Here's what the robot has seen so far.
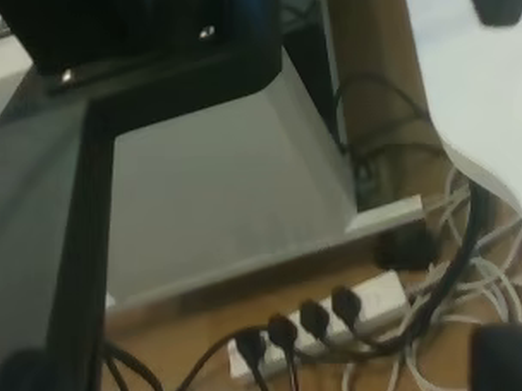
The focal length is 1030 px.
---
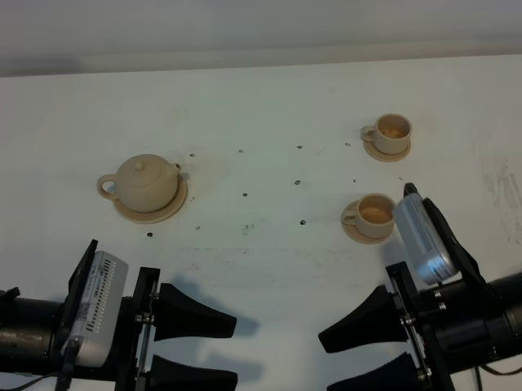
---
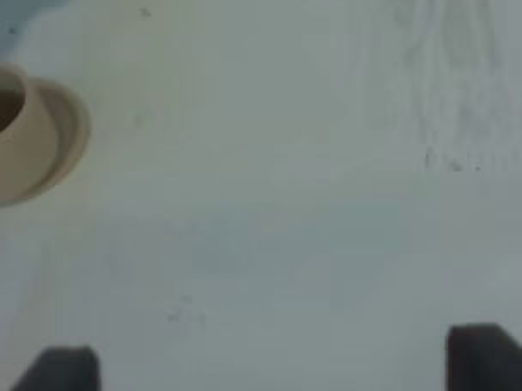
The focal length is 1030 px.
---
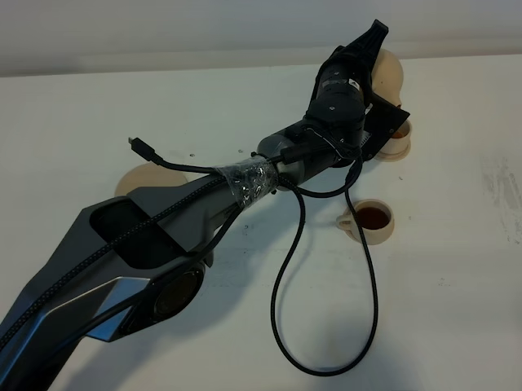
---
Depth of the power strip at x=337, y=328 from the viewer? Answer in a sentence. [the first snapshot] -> Relative to the camera, the power strip at x=337, y=328 sits at a depth of 119.2 cm.
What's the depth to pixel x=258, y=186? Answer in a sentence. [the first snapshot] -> The camera is separated from pixel x=258, y=186 by 109.4 cm.
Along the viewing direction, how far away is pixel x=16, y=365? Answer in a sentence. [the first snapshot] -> Pixel x=16, y=365 sits 11.1 cm from the camera.
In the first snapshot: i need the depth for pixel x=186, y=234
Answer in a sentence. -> From where the picture was taken, pixel x=186, y=234 is about 113.1 cm away.
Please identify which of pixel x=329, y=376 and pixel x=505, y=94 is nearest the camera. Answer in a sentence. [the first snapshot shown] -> In the depth comparison of pixel x=329, y=376 and pixel x=505, y=94, the closer one is pixel x=505, y=94.
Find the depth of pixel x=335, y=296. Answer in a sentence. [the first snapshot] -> Along the camera's viewing axis, pixel x=335, y=296 is 119.2 cm out.
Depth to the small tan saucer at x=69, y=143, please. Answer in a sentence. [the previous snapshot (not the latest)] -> The range from the camera to the small tan saucer at x=69, y=143 is 44.5 cm.
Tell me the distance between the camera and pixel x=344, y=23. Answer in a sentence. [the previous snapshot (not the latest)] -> The camera's distance to pixel x=344, y=23 comes out to 47.1 cm.
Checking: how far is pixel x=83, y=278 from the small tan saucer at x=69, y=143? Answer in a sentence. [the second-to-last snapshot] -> The straight-line distance between pixel x=83, y=278 and the small tan saucer at x=69, y=143 is 6.8 cm.
